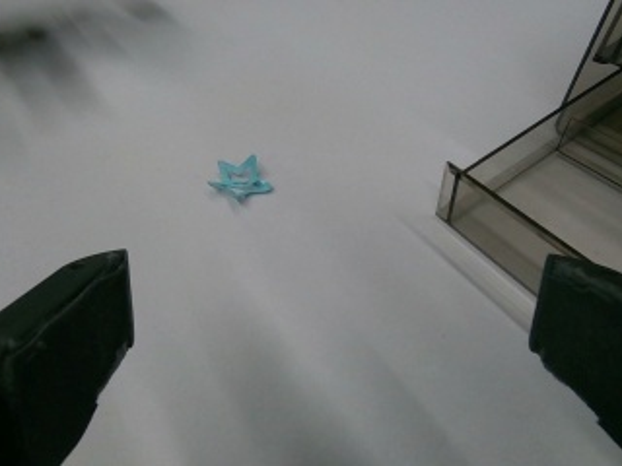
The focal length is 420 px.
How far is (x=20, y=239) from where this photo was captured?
191 millimetres

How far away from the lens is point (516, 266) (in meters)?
0.16

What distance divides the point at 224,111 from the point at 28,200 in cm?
11.3

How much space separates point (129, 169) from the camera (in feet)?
0.70

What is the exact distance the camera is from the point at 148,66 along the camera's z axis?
0.28 metres

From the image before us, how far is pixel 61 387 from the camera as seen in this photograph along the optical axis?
0.06 m

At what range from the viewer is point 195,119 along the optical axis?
0.23 meters

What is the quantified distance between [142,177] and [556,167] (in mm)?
194

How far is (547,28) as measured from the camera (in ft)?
0.85

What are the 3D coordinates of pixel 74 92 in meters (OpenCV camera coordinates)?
(-0.155, -0.092, 0.267)

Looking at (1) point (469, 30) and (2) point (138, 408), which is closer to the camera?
(2) point (138, 408)

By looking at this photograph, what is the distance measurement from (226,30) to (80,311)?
280 mm

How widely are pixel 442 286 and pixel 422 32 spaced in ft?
0.60

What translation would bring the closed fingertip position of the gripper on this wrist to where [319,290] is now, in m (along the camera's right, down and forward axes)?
(0.001, 0.015, 0.048)

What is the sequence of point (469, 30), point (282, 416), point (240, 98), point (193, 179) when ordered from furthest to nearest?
point (469, 30) → point (240, 98) → point (193, 179) → point (282, 416)

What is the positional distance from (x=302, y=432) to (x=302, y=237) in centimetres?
7.6

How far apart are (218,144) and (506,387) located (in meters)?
0.17

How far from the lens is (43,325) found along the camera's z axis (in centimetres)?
5.8

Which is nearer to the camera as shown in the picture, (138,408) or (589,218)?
(138,408)

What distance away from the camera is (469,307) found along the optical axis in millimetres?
152

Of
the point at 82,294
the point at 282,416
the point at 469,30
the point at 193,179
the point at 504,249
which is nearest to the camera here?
the point at 82,294

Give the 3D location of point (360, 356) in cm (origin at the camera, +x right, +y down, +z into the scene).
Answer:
(1.7, 4.2, 14.4)

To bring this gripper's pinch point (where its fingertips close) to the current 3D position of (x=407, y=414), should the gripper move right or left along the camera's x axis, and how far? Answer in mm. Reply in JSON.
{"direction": "right", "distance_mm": 27}

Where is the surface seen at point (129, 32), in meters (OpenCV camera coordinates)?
(-0.138, -0.153, 0.312)

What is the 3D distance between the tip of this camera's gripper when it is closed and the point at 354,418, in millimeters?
56

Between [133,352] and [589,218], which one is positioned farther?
[589,218]

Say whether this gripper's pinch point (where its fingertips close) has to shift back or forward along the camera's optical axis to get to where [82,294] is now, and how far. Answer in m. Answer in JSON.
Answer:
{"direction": "back", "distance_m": 0.045}
